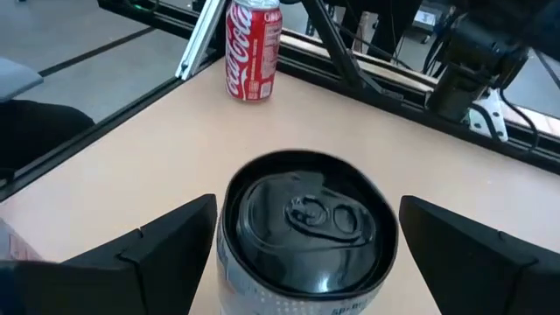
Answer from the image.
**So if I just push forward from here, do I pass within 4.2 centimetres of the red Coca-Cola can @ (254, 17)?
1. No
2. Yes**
1.

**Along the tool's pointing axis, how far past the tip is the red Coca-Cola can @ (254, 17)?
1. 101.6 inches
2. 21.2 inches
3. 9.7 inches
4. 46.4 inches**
3.

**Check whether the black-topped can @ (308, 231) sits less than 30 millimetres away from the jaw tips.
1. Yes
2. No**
1.

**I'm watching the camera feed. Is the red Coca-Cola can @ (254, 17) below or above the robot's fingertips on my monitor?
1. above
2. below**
1.

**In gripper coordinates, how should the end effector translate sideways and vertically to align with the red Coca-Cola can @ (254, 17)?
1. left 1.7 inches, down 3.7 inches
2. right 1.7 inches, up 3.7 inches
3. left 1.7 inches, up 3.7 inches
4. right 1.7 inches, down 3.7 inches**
3.

